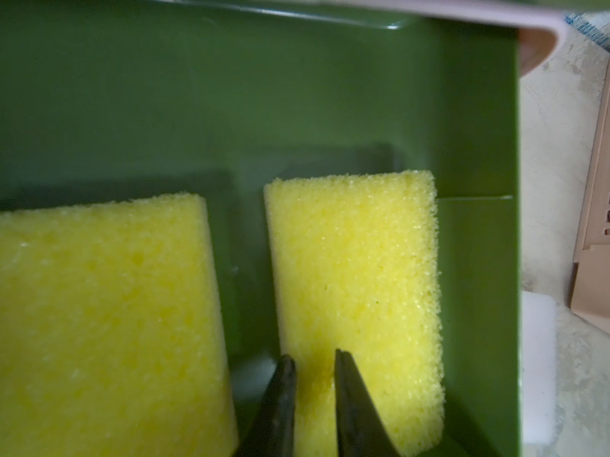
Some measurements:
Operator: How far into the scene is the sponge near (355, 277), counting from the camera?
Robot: Roughly 0.096 m.
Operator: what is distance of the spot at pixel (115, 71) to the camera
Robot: Roughly 0.084 m.
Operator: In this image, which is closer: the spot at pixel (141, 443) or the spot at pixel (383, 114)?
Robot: The spot at pixel (141, 443).
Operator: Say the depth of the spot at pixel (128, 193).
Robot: Roughly 0.087 m.
